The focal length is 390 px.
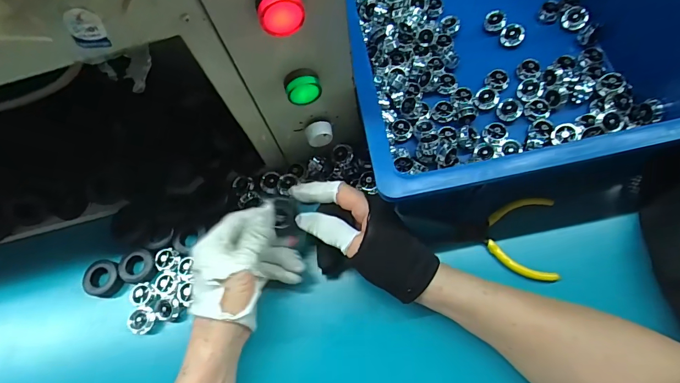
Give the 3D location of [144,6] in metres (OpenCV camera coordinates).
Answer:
(-0.110, -0.103, 0.220)

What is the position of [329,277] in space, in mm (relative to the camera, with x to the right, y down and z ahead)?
(-11, 89, 408)

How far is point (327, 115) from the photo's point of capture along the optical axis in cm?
36.7

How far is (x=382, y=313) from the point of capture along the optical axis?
0.392 meters

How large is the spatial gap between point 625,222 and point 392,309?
0.786 ft

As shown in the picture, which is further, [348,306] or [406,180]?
[348,306]

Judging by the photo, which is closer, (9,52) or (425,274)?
(9,52)

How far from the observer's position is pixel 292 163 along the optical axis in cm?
42.9

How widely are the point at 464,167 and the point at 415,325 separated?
0.162 m

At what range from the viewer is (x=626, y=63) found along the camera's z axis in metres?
0.428

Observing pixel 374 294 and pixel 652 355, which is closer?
pixel 652 355

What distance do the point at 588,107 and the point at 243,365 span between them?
0.446 m

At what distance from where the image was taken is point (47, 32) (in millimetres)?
220

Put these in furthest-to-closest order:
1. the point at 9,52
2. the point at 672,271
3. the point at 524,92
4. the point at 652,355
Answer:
the point at 524,92 → the point at 672,271 → the point at 652,355 → the point at 9,52

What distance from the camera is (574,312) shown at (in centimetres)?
31.1

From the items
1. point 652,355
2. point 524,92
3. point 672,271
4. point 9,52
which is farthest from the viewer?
point 524,92

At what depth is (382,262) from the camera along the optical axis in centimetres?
33.5

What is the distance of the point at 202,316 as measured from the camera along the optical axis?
316 millimetres

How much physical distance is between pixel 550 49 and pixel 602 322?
310mm

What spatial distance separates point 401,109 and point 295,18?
214 millimetres

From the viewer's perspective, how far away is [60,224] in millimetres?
435

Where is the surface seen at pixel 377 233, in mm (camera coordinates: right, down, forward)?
(32, 35, 335)

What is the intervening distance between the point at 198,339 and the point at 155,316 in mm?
100
